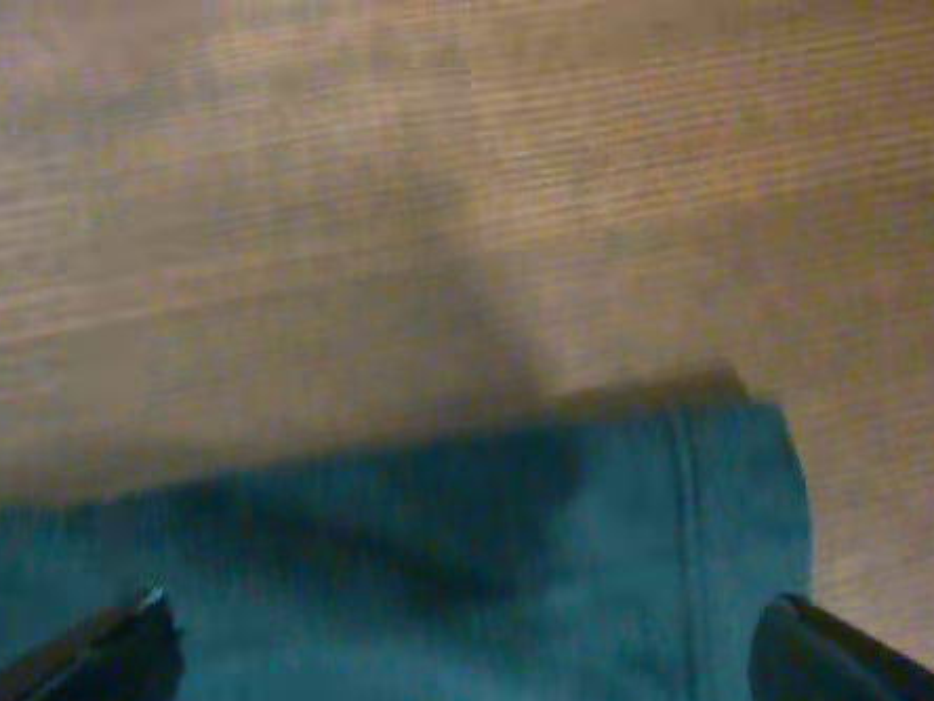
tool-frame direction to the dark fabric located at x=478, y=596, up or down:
down
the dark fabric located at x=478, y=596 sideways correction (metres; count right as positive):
+0.003
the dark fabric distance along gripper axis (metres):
0.034
